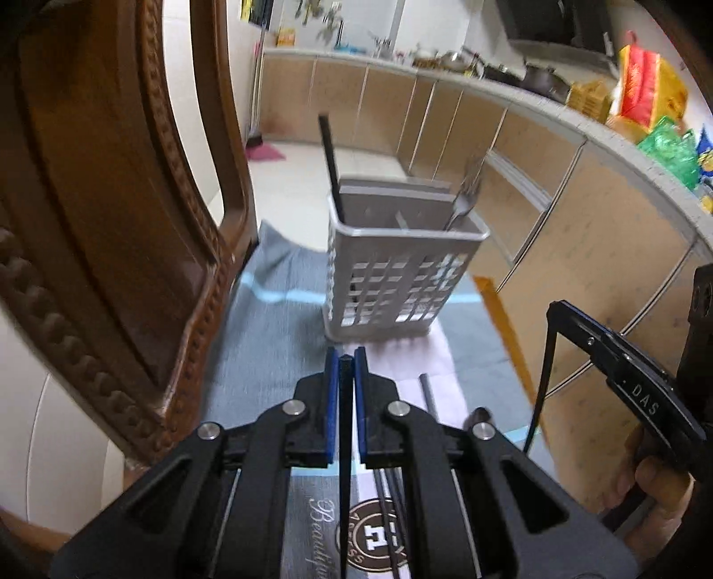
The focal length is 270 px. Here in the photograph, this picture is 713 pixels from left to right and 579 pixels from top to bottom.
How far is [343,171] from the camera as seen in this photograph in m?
1.696

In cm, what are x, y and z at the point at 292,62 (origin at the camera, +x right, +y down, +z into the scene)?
(-37.9, -162.0, 145.1)

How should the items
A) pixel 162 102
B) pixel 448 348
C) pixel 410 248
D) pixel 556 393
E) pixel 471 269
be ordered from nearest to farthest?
pixel 162 102 < pixel 410 248 < pixel 448 348 < pixel 556 393 < pixel 471 269

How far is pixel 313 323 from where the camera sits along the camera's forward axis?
0.321m

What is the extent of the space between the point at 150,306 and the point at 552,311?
0.828 ft

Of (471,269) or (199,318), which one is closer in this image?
(199,318)

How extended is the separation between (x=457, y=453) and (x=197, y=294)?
21.3 cm

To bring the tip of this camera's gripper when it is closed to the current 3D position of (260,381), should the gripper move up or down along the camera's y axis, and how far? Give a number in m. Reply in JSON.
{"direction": "down", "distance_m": 0.061}

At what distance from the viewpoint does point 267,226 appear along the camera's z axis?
0.402 meters

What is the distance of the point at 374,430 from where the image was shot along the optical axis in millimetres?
69

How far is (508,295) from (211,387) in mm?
871

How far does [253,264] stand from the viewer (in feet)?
1.074

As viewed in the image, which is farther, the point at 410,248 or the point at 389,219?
the point at 389,219

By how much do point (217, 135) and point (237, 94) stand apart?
4.637 ft

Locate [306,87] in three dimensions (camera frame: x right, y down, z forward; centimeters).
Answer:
(-28.3, -147.1, 161.4)

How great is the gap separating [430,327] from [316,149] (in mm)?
1975

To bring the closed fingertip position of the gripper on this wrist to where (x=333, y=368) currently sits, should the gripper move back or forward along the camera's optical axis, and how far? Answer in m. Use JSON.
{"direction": "back", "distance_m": 0.032}

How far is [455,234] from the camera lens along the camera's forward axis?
0.218 meters

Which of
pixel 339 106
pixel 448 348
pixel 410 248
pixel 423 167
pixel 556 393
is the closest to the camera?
pixel 410 248

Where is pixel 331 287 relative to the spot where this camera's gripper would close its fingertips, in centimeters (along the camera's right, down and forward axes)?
(-1.2, -3.5, 13.2)

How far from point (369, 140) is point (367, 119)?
19.0cm

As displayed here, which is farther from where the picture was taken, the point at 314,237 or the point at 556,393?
the point at 314,237

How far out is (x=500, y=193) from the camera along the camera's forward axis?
2.662ft

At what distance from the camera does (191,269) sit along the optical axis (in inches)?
7.72

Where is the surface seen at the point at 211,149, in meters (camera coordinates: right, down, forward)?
(-0.144, -0.149, 0.244)

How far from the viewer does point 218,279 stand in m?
0.235

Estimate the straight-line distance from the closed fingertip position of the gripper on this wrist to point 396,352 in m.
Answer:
0.193
